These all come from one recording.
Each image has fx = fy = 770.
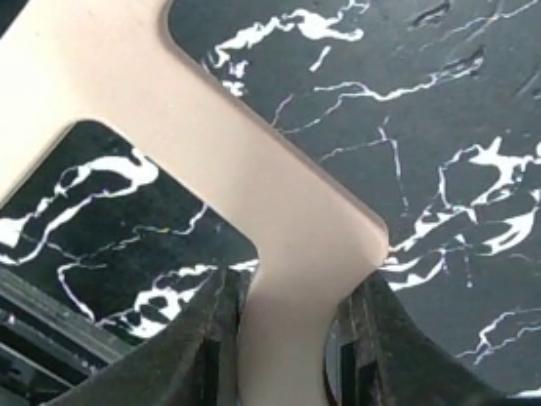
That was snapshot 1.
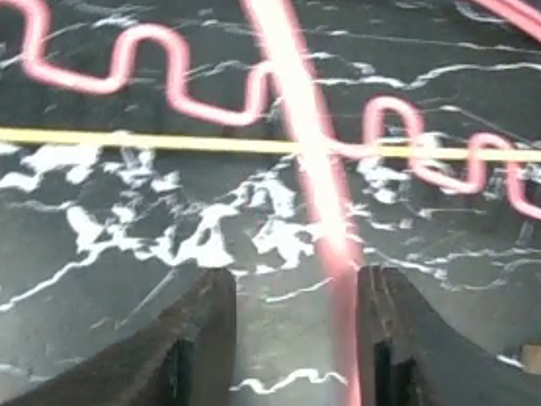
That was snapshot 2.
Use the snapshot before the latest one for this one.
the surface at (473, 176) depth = 11 inches
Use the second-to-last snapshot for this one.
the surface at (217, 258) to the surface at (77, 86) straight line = 9 inches
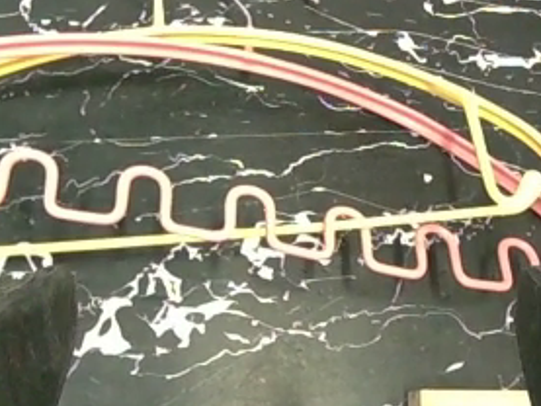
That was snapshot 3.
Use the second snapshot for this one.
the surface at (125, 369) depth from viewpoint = 4 inches
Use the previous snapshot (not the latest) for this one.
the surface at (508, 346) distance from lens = 13 inches
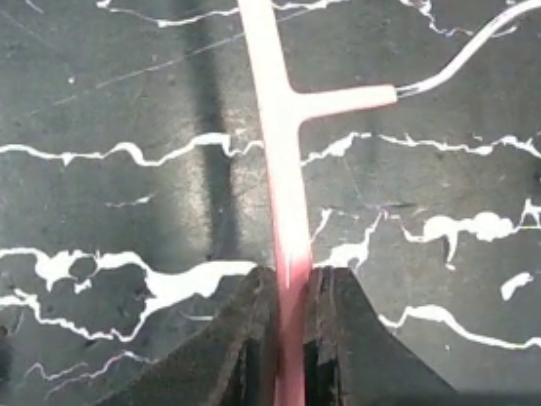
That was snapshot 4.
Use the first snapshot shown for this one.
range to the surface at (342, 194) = 5 inches
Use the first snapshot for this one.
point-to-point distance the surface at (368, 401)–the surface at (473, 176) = 8 inches
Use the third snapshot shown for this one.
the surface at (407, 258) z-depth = 16 inches
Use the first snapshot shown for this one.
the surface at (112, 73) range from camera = 5 inches
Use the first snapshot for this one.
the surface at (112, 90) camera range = 5 inches
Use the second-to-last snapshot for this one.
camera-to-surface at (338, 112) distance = 17 inches
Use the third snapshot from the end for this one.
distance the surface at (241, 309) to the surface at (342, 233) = 2 inches
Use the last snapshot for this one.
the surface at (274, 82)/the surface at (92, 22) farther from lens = the surface at (92, 22)
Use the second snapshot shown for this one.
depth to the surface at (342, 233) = 13 inches
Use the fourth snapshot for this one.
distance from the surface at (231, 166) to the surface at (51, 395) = 3 inches
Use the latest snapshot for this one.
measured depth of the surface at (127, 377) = 8 inches
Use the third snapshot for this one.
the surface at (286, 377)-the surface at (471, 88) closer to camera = the surface at (286, 377)
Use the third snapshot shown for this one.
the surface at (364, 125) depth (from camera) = 17 inches
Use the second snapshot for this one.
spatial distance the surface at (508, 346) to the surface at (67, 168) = 8 inches
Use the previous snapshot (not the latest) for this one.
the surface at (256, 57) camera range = 16 inches
